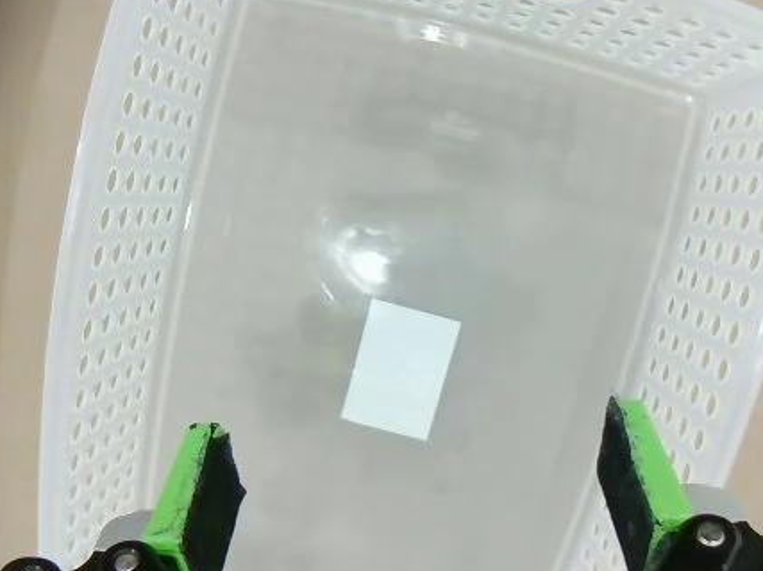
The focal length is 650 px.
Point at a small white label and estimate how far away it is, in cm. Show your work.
Pixel: (402, 373)
Edge pixels: (384, 430), (416, 311)
Size in the image = √((416 - 384)² + (430 - 311)²) = 123 px
Physical size ≈ 5.1 cm
Distance from the camera = focal length · physical size / size in the image = 650 · 5.1 / 123 = 27.0 cm
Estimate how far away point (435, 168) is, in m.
0.244
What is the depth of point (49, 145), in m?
0.244
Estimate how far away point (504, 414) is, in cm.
25.7
